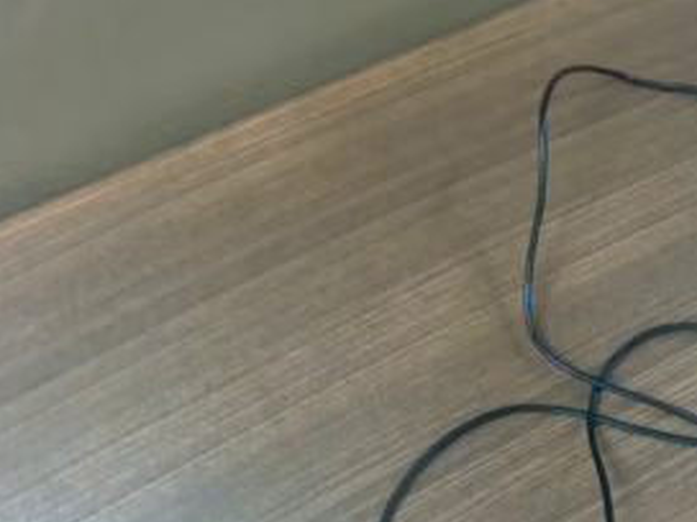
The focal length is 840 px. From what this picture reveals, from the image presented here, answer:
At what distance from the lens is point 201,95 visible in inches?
18.83

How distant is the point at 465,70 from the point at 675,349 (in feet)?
0.658

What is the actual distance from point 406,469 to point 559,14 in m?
0.282

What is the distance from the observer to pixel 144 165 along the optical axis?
48.2 centimetres

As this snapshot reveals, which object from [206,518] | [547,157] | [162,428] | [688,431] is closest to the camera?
[688,431]

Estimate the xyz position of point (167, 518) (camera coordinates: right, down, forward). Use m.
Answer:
(-0.080, 0.117, 0.386)

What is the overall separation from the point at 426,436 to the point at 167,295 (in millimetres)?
154

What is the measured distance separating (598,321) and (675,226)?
67 millimetres

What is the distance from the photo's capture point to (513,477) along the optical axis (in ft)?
1.194

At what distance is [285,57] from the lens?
477mm

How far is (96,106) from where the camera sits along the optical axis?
457mm

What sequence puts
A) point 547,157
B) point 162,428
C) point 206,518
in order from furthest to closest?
point 547,157, point 162,428, point 206,518

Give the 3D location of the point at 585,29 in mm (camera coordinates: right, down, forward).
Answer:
(139, -135, 475)

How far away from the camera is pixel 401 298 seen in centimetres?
41.6

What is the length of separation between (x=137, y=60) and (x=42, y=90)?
0.048 m

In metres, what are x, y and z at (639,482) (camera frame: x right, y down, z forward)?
(0.129, 0.099, 0.352)

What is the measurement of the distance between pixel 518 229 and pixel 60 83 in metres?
0.239

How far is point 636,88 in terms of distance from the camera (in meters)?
0.450

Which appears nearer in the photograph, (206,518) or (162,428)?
(206,518)

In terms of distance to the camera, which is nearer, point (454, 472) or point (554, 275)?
point (454, 472)

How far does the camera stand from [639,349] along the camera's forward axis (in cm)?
38.1

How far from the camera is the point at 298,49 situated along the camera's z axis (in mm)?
476

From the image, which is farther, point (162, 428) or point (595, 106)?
point (595, 106)
